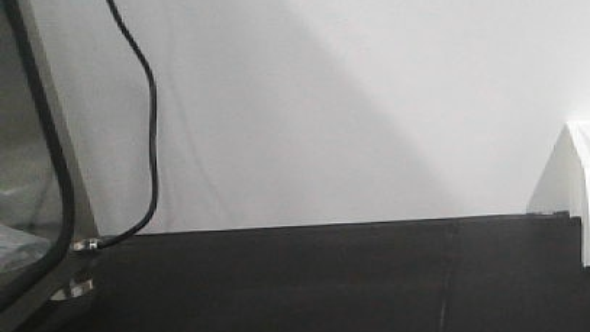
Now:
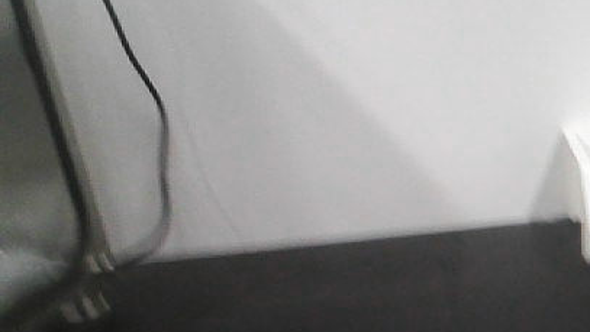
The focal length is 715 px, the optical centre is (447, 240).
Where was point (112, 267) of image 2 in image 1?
[97, 243]
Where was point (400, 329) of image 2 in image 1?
[393, 330]
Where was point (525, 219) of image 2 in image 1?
[523, 210]
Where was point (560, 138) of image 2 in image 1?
[562, 130]
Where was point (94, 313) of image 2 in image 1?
[78, 292]
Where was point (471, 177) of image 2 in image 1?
[470, 164]
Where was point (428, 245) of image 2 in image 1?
[422, 233]
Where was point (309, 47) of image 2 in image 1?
[308, 21]
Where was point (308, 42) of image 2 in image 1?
[306, 16]
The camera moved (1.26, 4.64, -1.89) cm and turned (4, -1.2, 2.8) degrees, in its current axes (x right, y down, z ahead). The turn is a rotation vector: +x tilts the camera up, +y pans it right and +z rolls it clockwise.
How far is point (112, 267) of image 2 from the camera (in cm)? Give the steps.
In image 1: (97, 243)
Lens distortion: small
With the camera's turn undone = (97, 243) rotated by (-4, 1.2, -2.8) degrees = (116, 309)
Parallax in y = 309 - 267 = 42 px
Pixels from centre = 309 - 240 = 69 px
Depth = (focal length × move down - pixels from centre × move ahead) / parallax = (715 × 4.64 - 69 × (-1.89)) / 42 = (3317.6 - (-130.41)) / 42 = 3448.01 / 42 = 82.1 cm
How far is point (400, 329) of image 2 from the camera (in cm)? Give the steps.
In image 1: (393, 330)
Lens distortion: small
With the camera's turn undone = (393, 330) rotated by (-4, 1.2, -2.8) degrees = (413, 383)
Parallax in y = 383 - 329 = 54 px
Pixels from centre = 383 - 240 = 143 px
Depth = (focal length × move down - pixels from centre × move ahead) / parallax = (715 × 4.64 - 143 × (-1.89)) / 54 = (3317.6 - (-270.27)) / 54 = 3587.87 / 54 = 66.4 cm
